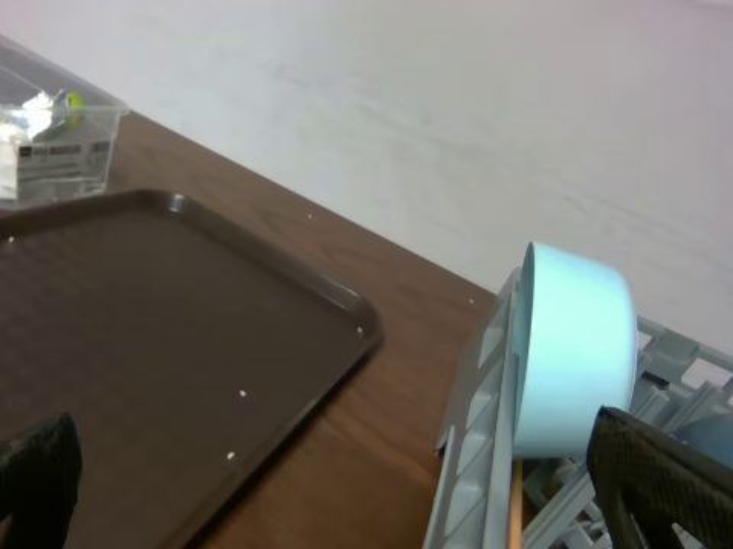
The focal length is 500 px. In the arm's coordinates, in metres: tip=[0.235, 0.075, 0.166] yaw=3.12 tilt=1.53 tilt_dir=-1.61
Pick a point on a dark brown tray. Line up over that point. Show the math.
Dark brown tray: at (103, 307)
Where the gripper would land: below the picture
Gap right in the picture ≈ -0.136 m
Gap up in the picture ≈ 0.249 m
Picture right, in the arm's axes = (cos(yaw), sin(yaw)) = (cos(3.12), sin(3.12)) = (-1.000, 0.022)
Picture up, in the arm's axes = (-sin(yaw), cos(yaw)) = (-0.022, -1.000)
Move = gap right · picture right + gap up · picture up = -0.136 · (-1.000, 0.022) + 0.249 · (-0.022, -1.000) = (0.131, -0.252) m
Target = tip + move = (0.235, 0.075) + (0.131, -0.252) = (0.366, -0.177) m
Distance to move = √(0.131² + (-0.252)²) = 0.284 m
Lined up to begin with (within 0.02 m)? 0.284 ≥ 0.02, so no
